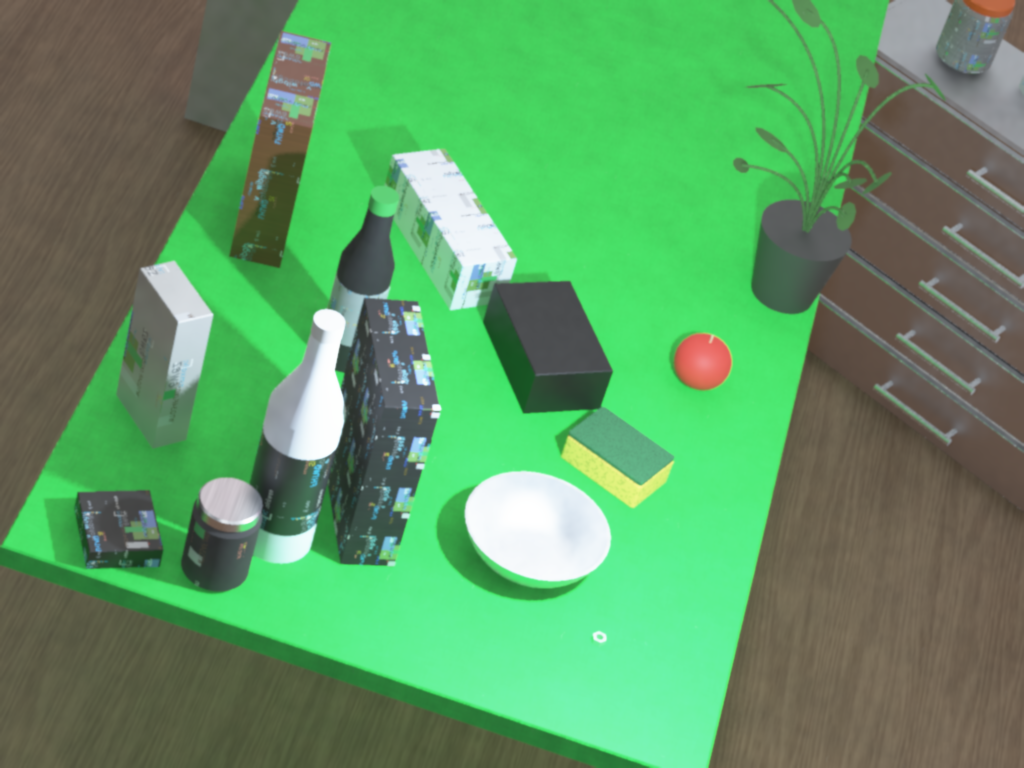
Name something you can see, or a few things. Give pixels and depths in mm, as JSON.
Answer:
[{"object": "jar", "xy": [222, 535], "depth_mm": 2736}, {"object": "sponge", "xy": [617, 456], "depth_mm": 3017}]

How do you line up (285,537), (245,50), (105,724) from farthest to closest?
(245,50) → (105,724) → (285,537)

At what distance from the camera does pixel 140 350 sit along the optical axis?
113.78 inches

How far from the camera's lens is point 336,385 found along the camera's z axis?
2.72 metres

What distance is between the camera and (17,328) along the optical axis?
406.9 cm

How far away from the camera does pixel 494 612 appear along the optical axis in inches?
112.70

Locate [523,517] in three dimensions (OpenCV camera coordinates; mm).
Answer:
(12, 141, 2959)

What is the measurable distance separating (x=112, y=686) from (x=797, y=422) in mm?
1228

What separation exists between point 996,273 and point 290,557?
1.62 metres

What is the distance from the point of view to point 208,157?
4.46m

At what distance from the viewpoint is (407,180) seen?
323.8 centimetres

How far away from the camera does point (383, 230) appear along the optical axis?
2.96 meters

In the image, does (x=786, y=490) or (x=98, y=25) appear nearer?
(x=786, y=490)

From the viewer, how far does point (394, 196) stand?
2945 millimetres

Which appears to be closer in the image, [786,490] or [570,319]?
[570,319]

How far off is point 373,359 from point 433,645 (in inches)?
11.63

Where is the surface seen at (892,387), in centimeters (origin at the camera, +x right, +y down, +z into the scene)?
(59.1, 0.5, 434.9)

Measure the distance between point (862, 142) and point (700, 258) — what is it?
0.91 meters
